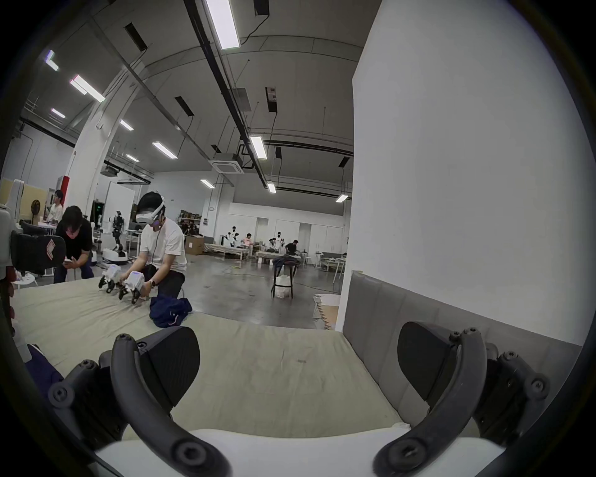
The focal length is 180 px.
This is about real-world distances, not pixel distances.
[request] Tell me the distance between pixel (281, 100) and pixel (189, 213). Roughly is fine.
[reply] Estimated: 7.89 m.
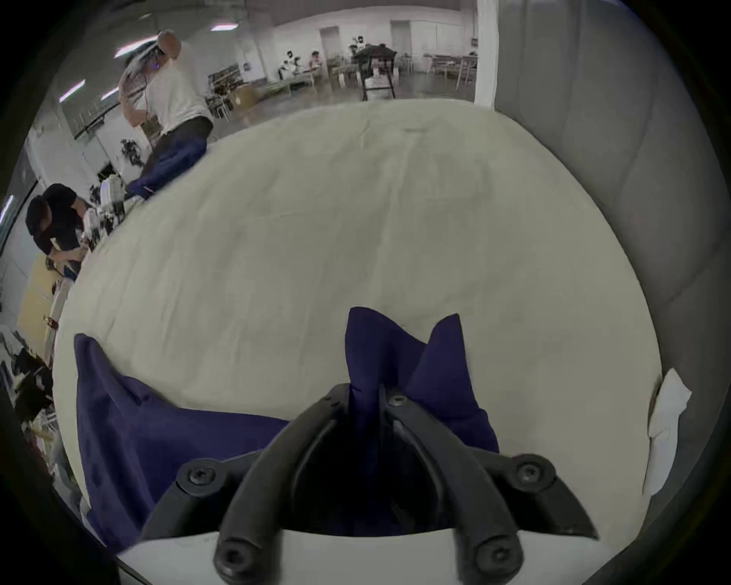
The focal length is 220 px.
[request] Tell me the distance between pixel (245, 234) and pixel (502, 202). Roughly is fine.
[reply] Estimated: 0.27 m.
